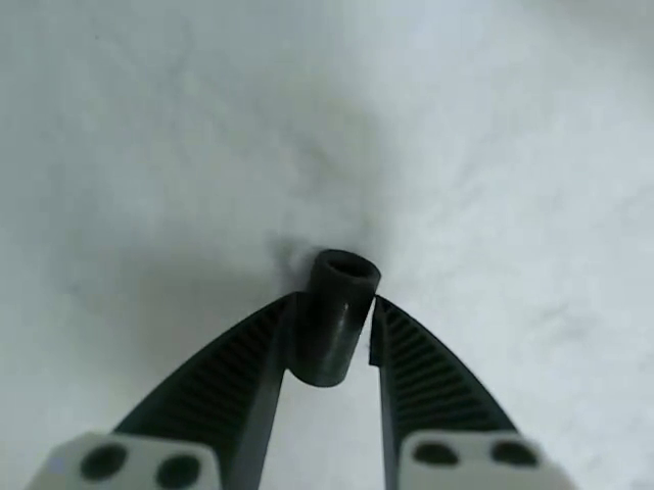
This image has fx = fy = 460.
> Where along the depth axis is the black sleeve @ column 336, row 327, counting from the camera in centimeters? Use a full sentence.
The camera's distance to the black sleeve @ column 336, row 327 comes out to 12 cm.
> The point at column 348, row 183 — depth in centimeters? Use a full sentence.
The image puts the point at column 348, row 183 at a depth of 12 cm.
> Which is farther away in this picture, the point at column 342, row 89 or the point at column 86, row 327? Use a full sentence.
Of the point at column 342, row 89 and the point at column 86, row 327, the more distant from the viewpoint is the point at column 86, row 327.
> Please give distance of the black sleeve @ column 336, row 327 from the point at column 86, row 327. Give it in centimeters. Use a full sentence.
The direct distance between the black sleeve @ column 336, row 327 and the point at column 86, row 327 works out to 8 cm.
